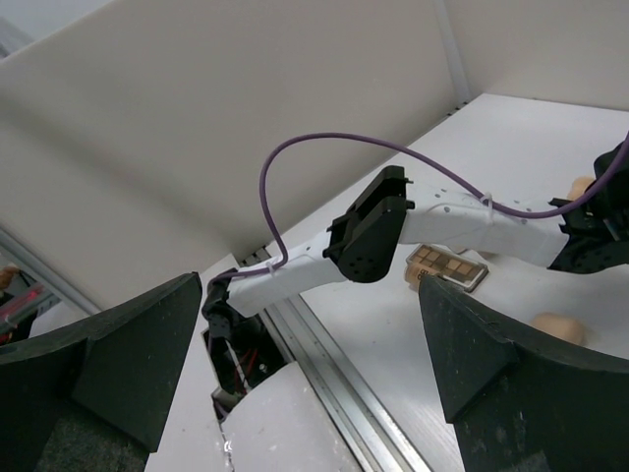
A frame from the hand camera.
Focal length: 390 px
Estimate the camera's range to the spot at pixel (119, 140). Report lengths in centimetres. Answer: Its depth is about 72.8 centimetres.
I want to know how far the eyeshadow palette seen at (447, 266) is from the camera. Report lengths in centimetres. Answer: It's about 62.3 centimetres away.
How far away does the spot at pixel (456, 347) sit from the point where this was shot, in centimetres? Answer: Depth: 10.8 centimetres.
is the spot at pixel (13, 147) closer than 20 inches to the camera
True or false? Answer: False
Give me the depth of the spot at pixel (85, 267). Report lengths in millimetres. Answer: Its depth is about 785 millimetres.
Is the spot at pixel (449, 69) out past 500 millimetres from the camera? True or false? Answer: True
